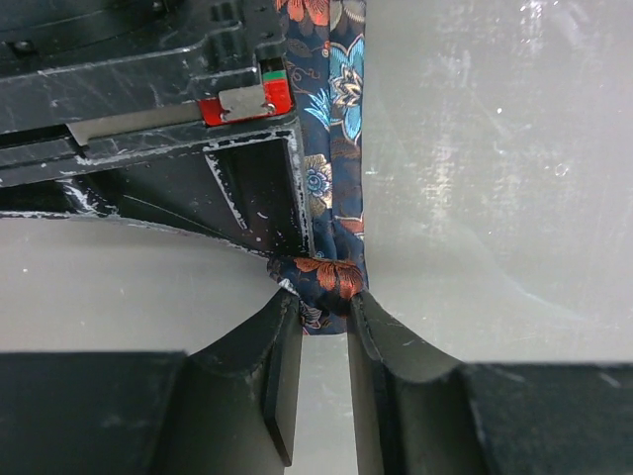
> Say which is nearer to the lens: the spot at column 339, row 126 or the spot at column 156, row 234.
The spot at column 339, row 126.
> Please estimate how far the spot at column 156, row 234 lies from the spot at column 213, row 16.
5.0 in.
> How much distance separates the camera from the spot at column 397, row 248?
6.9 in.
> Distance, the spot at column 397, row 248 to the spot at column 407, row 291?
0.8 in.
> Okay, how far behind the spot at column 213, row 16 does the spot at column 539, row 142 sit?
3.4 in.
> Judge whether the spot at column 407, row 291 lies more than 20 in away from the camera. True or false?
False.
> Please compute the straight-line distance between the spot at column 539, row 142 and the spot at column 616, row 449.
6.3 in.
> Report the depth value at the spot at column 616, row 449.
1.1 in.
